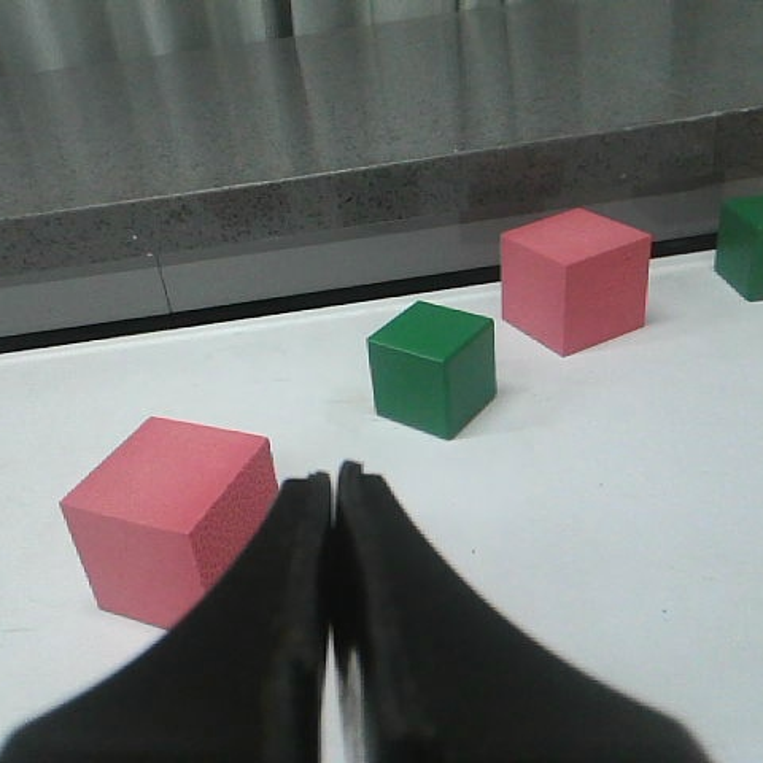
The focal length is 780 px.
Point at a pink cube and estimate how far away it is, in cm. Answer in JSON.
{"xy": [573, 266], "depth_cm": 42.6}
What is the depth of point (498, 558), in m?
0.328
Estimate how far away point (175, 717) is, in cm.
6.1
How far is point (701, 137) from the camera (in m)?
0.499
